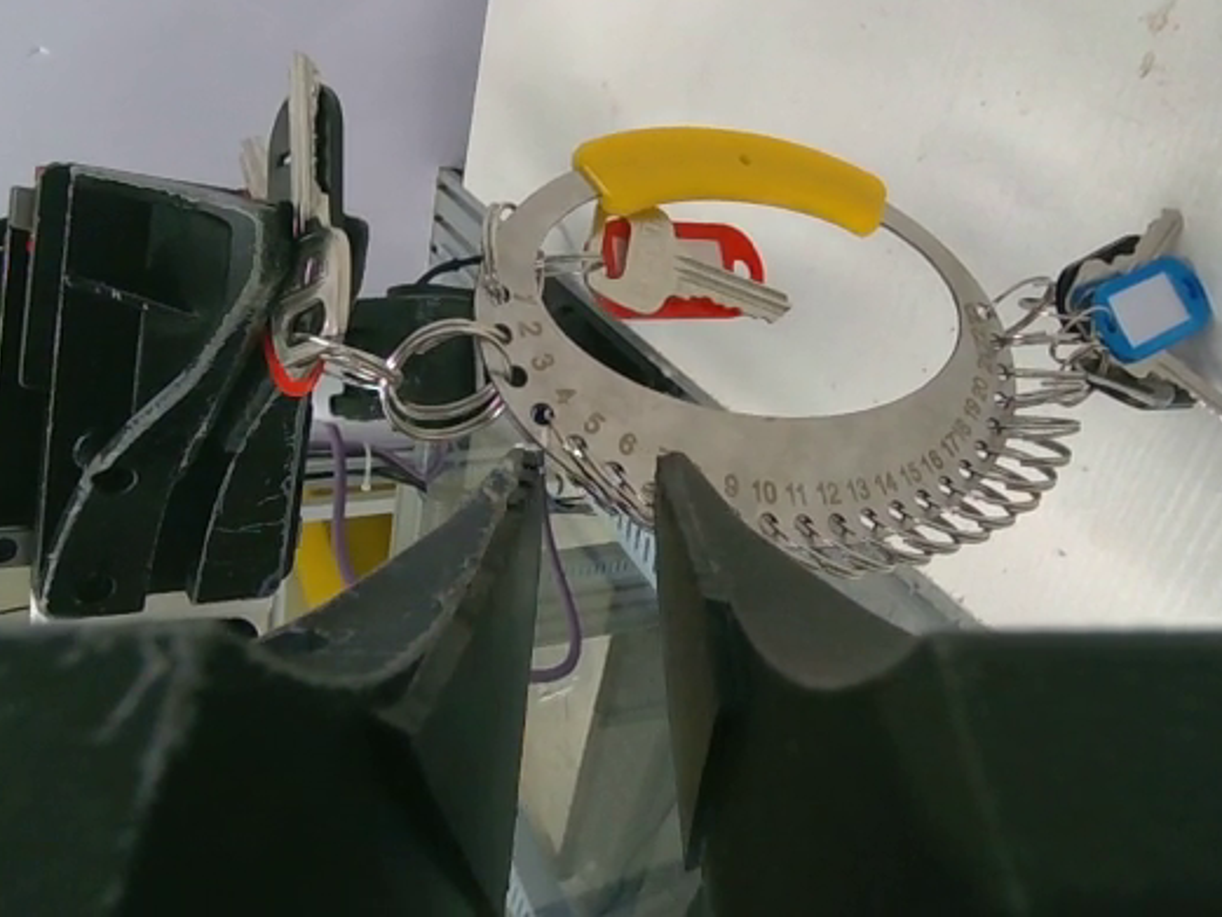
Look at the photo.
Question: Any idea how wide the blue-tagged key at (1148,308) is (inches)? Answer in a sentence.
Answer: A gripper closing on the blue-tagged key at (1148,308) needs an opening of about 0.9in.

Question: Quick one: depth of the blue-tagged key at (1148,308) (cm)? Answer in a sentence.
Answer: From the lens, the blue-tagged key at (1148,308) is about 23.8cm away.

